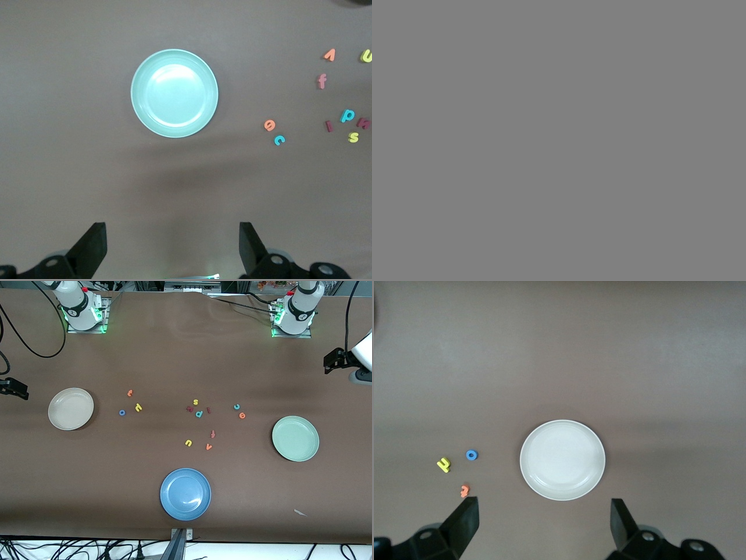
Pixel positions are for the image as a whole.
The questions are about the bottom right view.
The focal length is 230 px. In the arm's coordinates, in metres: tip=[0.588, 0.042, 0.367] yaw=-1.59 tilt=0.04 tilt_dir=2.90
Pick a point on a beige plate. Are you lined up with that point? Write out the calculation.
Beige plate: at (563, 461)
Spot straight below the gripper: (556, 423)
Gap right in the picture: about 0.015 m
Gap up in the picture: about -0.095 m
Picture right, in the arm's axes = (cos(yaw), sin(yaw)) = (cos(-1.59), sin(-1.59)) = (-0.019, -1.000)
Picture up, in the arm's axes = (-sin(yaw), cos(yaw)) = (1.000, -0.019)
Move = gap right * picture right + gap up * picture up = 0.015 * (-0.019, -1.000) + (-0.095) * (1.000, -0.019) = (-0.095, -0.013) m
New position = tip + move = (0.588, 0.042) + (-0.095, -0.013) = (0.493, 0.029) m
Length of the move = sqrt((-0.095)^2 + (-0.013)^2) = 0.096 m
Lined up (within 0.02 m)? 0.096 >= 0.02, so no
